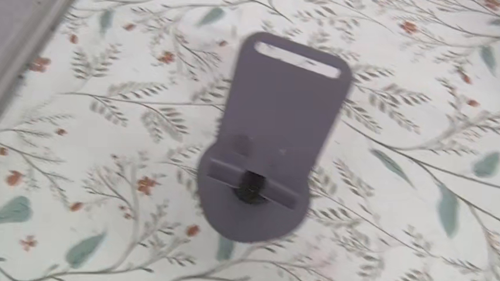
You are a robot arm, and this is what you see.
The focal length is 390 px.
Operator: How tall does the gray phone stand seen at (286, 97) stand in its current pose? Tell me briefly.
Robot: The gray phone stand seen at (286, 97) stands 4.5 inches high.
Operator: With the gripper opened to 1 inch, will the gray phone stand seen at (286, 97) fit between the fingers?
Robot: no
